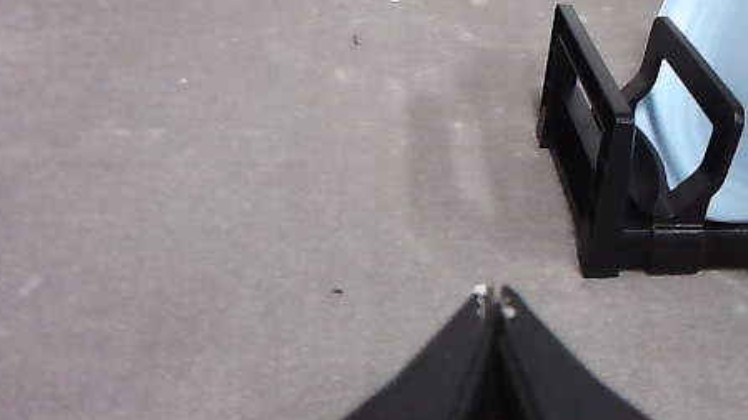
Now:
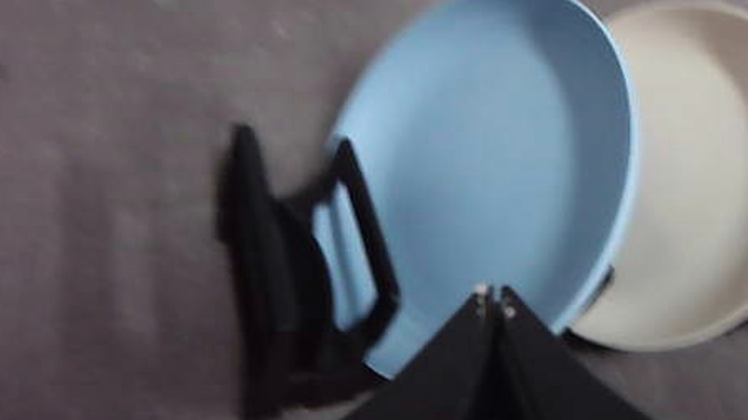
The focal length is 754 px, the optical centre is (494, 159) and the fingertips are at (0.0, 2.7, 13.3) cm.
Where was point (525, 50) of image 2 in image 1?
out of view
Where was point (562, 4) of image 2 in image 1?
out of view
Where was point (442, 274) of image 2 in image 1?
out of view
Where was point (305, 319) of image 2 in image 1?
[634, 185]
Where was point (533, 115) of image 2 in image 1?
out of view
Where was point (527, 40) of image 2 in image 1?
out of view
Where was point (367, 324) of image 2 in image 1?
[706, 166]
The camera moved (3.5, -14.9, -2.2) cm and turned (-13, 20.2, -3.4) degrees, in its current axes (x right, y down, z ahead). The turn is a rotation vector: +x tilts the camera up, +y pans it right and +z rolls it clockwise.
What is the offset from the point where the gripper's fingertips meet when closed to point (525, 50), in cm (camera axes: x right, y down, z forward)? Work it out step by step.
Same point in image 1: out of view, so can't triangulate
Estimated depth ≈ 38.7 cm
Right of the camera = (x - centre x) * depth / focal length = (525 - 494) * 38.7 / 754 = 1.6 cm
Down from the camera = (y - centre y) * depth / focal length = (50 - 159) * 38.7 / 754 = -5.6 cm
From the fingertips = (right, down, depth) - fingertips = (1.6, -5.6, 38.7) - (0.0, 2.7, 13.3) = (1.6, -8.3, 25.4) cm
Would closing now pinch that exact spot? no
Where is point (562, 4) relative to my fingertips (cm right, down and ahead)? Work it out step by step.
Same point in image 1: out of view, so can't triangulate
Estimated depth ≈ 35.5 cm
Right of the camera = (x - centre x) * depth / focal length = (562 - 494) * 35.5 / 754 = 3.2 cm
Down from the camera = (y - centre y) * depth / focal length = (4 - 159) * 35.5 / 754 = -7.3 cm
From the fingertips = (right, down, depth) - fingertips = (3.2, -7.3, 35.5) - (0.0, 2.7, 13.3) = (3.2, -10.0, 22.2) cm
Would closing now pinch that exact spot? no
